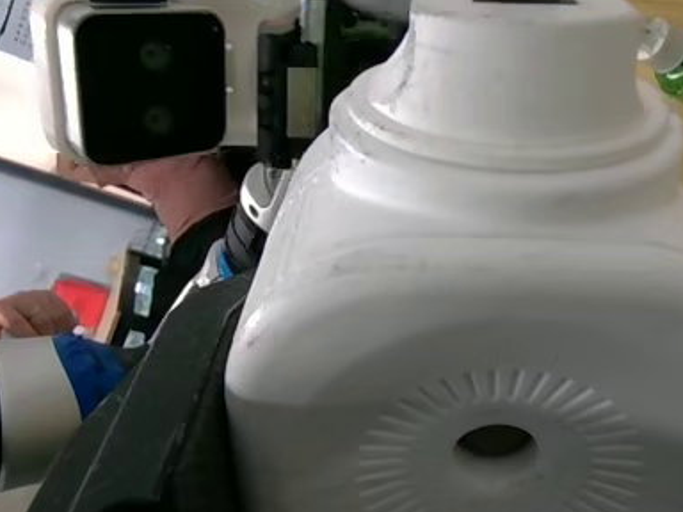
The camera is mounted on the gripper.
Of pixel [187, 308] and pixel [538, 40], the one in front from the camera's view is pixel [538, 40].
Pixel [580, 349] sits 0.063 meters from the camera.
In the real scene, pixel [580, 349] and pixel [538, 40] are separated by 0.028 meters, point to point.
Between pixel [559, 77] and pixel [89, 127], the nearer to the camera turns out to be pixel [559, 77].
